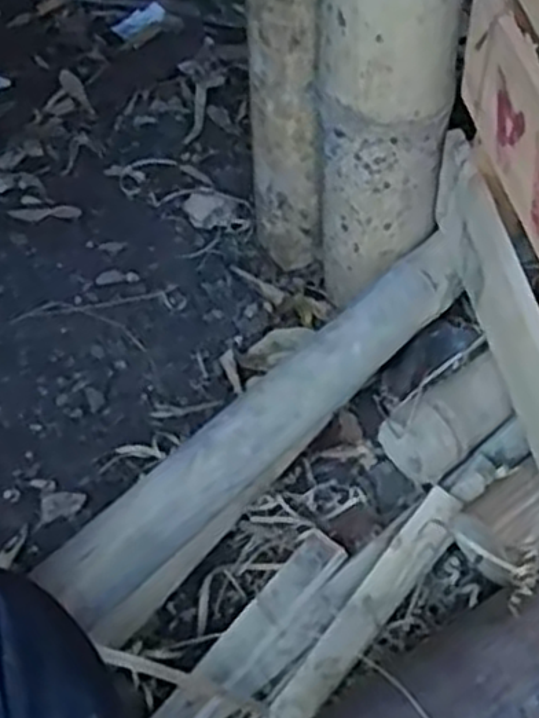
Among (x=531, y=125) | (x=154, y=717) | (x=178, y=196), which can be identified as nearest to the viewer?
(x=531, y=125)

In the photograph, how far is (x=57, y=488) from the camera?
64.5 cm

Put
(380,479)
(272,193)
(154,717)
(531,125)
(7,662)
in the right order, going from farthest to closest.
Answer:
1. (272,193)
2. (380,479)
3. (154,717)
4. (531,125)
5. (7,662)

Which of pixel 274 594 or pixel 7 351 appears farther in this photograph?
pixel 7 351

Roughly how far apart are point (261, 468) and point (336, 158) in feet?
0.669

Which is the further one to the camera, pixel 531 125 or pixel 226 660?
pixel 226 660

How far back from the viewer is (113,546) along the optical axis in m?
0.528

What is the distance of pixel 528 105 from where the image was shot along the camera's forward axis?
44.0 cm

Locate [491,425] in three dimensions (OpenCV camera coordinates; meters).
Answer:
(0.149, 0.045, 0.609)

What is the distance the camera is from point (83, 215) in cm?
79.7

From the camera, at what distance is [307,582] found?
586mm

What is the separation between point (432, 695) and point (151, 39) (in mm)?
738

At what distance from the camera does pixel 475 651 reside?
500mm

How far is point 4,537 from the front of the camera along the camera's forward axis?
2.078ft

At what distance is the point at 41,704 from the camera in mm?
398

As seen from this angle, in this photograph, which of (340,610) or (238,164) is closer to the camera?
(340,610)

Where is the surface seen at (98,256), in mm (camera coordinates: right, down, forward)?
(-142, -86, 763)

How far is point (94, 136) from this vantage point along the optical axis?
86.8 centimetres

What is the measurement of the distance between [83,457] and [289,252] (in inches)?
9.16

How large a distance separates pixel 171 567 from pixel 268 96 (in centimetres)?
32.3

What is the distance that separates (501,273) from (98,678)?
0.309 meters

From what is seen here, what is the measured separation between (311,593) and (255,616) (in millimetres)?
37

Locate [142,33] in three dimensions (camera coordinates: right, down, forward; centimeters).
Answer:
(-13.9, -35.4, 97.1)
